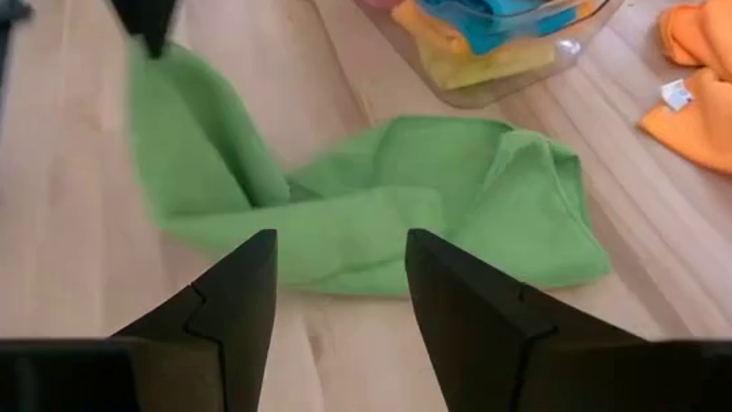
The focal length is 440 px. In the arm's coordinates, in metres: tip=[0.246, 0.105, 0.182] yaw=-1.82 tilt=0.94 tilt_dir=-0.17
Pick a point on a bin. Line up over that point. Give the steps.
Bin: at (514, 6)
Spot straight below the gripper: (362, 372)
Offset right in the picture ~ 0.119 m
Offset up in the picture ~ 0.211 m
Picture right, in the arm's axes = (cos(yaw), sin(yaw)) = (cos(-1.82), sin(-1.82)) = (-0.247, -0.969)
Picture up, in the arm's axes = (-sin(yaw), cos(yaw)) = (0.969, -0.247)
Move = offset right * picture right + offset up * picture up = 0.119 * (-0.247, -0.969) + 0.211 * (0.969, -0.247) = (0.175, -0.167) m
New position = tip + move = (0.246, 0.105) + (0.175, -0.167) = (0.421, -0.062) m
Distance to move = sqrt(0.175**2 + (-0.167)**2) = 0.242 m
Lined up to begin with (within 0.02 m)? 0.242 >= 0.02, so no
